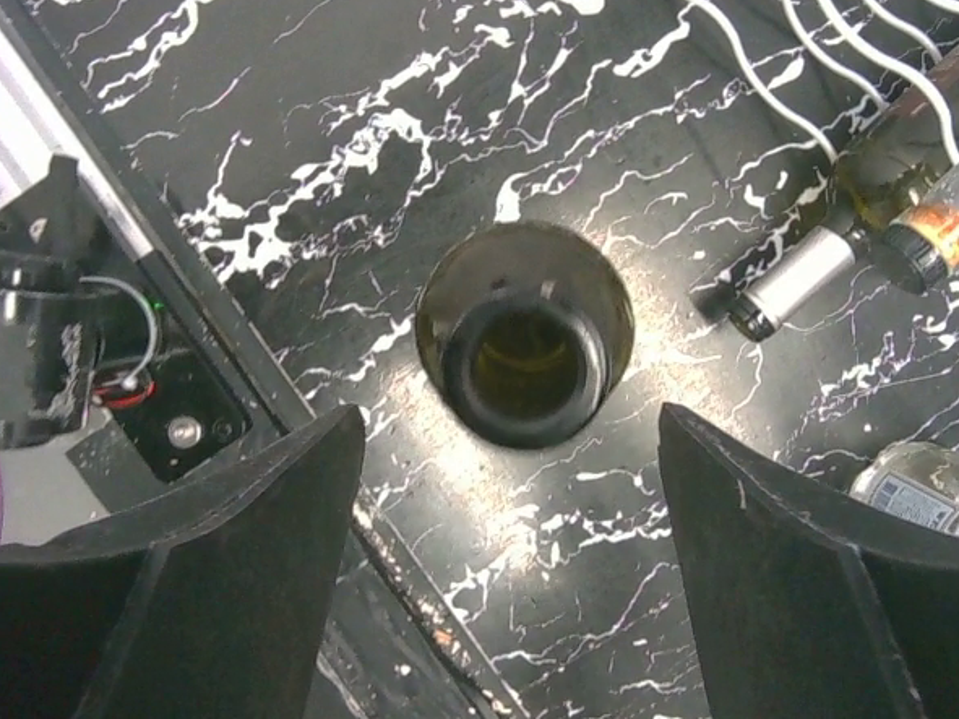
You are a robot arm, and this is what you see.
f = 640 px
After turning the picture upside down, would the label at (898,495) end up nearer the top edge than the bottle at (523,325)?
Yes.
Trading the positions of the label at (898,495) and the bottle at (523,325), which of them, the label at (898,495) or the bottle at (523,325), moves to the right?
The bottle.
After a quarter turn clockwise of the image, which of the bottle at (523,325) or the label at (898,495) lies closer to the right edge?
The bottle.
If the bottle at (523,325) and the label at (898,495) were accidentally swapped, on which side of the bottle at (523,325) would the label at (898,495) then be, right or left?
Left.
